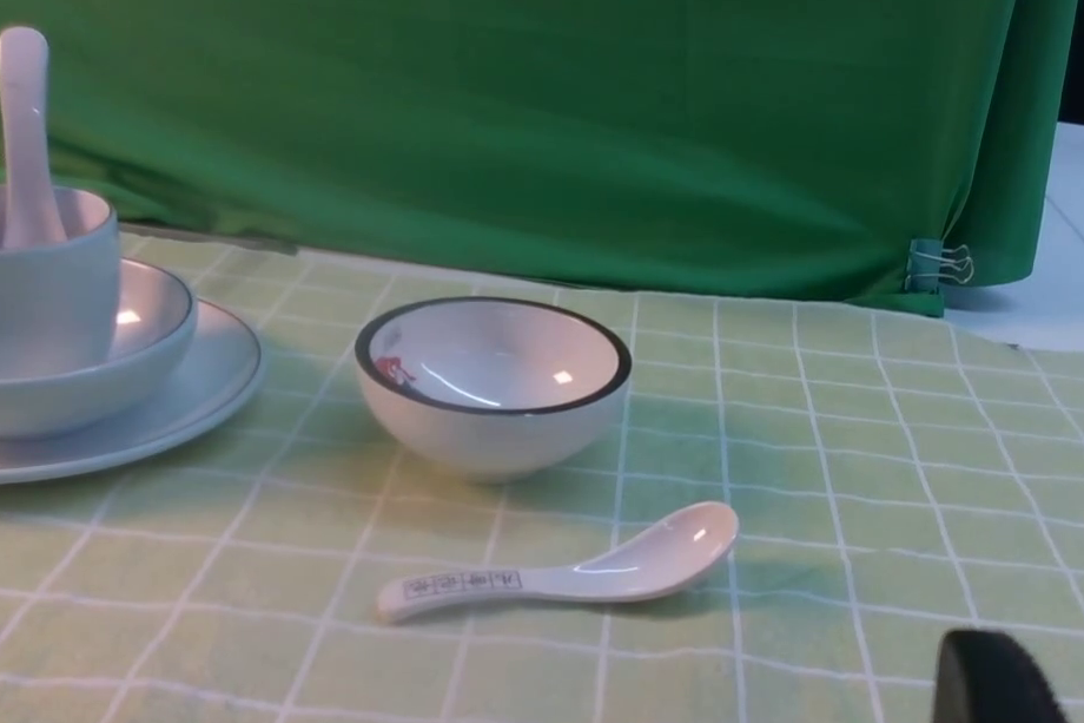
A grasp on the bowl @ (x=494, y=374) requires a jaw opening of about 97 millimeters.
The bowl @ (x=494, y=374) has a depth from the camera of 455 millimeters.
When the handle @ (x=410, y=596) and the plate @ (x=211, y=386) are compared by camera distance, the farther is the plate.
